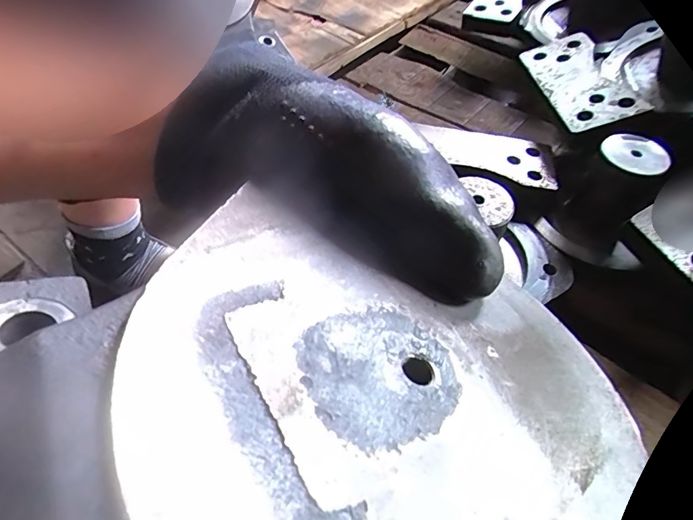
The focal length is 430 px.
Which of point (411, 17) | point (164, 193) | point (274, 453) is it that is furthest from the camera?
point (411, 17)

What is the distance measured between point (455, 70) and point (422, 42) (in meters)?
0.07

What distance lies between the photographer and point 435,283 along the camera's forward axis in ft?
0.46

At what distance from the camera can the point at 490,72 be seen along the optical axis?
0.52 m

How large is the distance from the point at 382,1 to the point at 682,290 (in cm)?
60.6

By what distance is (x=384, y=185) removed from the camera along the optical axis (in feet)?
0.45

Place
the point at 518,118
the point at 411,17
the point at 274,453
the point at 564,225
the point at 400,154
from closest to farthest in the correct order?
the point at 274,453, the point at 400,154, the point at 564,225, the point at 518,118, the point at 411,17

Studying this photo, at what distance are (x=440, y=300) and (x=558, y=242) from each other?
25.9 centimetres

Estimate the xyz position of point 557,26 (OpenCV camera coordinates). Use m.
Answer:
(0.234, -0.258, 0.482)

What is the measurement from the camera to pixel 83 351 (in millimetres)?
90

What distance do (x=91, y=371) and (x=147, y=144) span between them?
11.1 cm

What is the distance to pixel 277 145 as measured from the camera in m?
0.15

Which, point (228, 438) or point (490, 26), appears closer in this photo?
point (228, 438)

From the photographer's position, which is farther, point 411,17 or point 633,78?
point 411,17

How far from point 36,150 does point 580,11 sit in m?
0.58

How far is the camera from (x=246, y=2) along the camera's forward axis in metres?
0.55

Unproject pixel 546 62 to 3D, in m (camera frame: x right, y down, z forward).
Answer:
(0.185, -0.182, 0.401)

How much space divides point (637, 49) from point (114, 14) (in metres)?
0.42

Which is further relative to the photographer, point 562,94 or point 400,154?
point 562,94

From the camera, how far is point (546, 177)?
35.4 cm

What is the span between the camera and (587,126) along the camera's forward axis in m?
0.35

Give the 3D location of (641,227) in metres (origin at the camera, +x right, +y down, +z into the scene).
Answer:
(0.217, -0.024, 0.320)

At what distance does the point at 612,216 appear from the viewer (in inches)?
12.86
